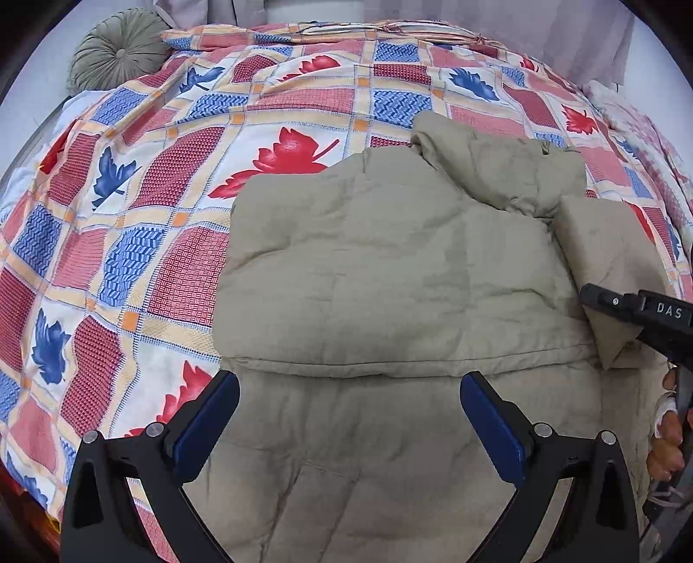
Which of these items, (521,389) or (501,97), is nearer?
(521,389)

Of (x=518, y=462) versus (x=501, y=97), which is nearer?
(x=518, y=462)

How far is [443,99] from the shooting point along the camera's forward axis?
12.81 inches

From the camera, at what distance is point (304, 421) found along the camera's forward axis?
0.152 m

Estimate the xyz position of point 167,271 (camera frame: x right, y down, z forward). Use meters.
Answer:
(-0.168, -0.022, 0.208)

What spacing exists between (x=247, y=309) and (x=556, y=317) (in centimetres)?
25.0

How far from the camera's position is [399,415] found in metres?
0.153

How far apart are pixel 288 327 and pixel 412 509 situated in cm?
14.3

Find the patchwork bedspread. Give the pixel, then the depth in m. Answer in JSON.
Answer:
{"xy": [173, 195], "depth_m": 0.245}

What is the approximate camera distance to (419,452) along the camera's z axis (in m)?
0.140

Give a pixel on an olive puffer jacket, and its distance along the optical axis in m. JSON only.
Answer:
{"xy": [390, 277], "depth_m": 0.182}

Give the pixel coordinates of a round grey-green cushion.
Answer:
(117,48)

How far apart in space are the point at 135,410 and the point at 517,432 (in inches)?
10.77

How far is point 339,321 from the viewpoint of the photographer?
16.9cm

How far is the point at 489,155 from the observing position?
221 mm

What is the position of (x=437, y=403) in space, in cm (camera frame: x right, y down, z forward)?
(5.8, 7.0, 15.7)

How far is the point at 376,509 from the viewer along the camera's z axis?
12.4 centimetres

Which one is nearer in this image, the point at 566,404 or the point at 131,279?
the point at 566,404

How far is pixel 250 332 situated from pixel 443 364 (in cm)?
13.0

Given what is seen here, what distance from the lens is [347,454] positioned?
0.468ft
